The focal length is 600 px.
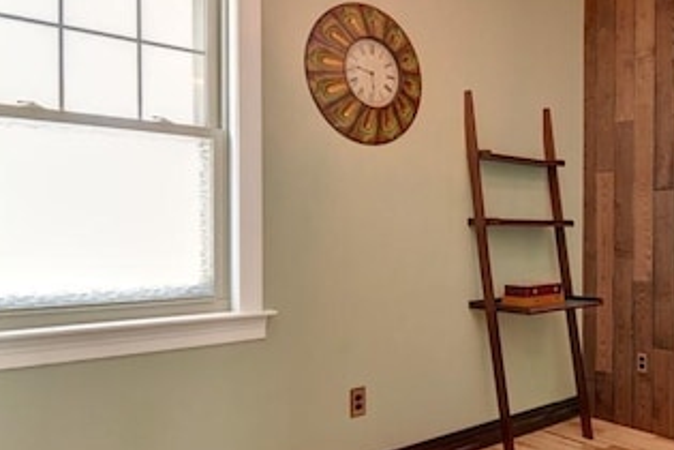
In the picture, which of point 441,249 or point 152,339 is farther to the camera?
point 441,249

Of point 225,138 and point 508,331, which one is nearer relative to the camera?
point 225,138

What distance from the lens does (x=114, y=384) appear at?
2109 mm

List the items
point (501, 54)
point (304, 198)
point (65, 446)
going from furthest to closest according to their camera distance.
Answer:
point (501, 54) > point (304, 198) > point (65, 446)

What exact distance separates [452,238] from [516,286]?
1.40ft

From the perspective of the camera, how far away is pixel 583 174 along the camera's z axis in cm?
334

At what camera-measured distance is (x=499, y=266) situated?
3010 mm

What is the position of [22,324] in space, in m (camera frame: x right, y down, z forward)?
(-0.90, 0.30, 2.03)

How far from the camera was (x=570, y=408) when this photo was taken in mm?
3215

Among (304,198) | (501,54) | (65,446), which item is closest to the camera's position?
(65,446)

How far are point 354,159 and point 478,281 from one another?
0.91 metres

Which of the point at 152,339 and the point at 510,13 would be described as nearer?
the point at 152,339

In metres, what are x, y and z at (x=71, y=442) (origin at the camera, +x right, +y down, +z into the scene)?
(-0.78, 0.67, 2.04)

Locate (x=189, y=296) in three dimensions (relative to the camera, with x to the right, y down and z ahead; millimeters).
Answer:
(-494, 258, 2293)

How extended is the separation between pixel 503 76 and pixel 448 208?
80cm

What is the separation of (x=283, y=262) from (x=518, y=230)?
134cm

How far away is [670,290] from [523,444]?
110cm

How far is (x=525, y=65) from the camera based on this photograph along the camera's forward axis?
3117mm

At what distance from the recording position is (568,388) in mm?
3225

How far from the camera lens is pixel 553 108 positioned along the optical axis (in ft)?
10.6

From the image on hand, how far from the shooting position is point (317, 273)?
2.49 meters

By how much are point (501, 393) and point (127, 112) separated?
6.28 ft

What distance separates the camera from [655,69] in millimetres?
2942
